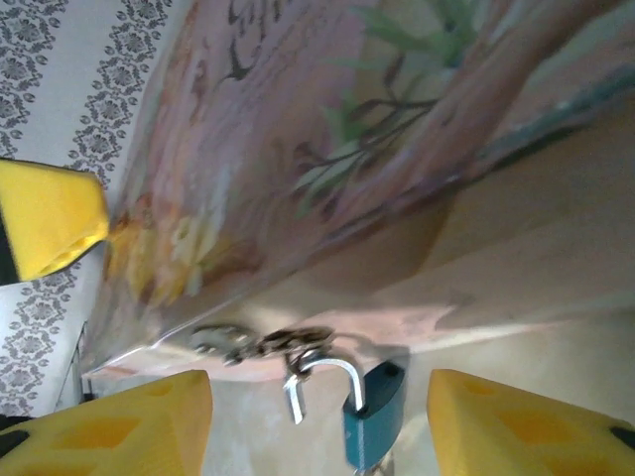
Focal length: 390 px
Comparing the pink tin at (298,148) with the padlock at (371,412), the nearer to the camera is the pink tin.
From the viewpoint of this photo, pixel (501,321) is 9.7 centimetres away.
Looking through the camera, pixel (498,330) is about 11.0 centimetres away.
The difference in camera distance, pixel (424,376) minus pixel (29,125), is -46.0 centimetres.
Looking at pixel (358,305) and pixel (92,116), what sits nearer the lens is pixel (358,305).
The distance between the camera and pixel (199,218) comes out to 9.4 centimetres.
